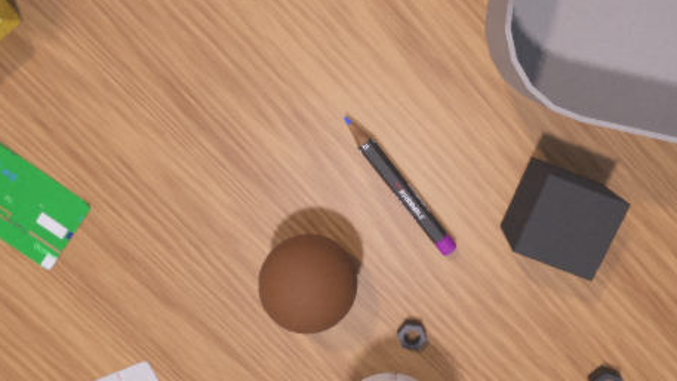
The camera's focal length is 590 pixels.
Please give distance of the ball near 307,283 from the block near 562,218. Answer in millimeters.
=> Roughly 138 millimeters.
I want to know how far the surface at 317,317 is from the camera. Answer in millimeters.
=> 321 millimeters, roughly.
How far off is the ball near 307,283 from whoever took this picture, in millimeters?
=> Estimated at 317 millimeters.
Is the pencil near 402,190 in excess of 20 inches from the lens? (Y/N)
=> N
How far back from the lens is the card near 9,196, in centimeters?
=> 38.1 centimeters, roughly.
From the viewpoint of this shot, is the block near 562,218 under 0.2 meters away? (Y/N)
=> N
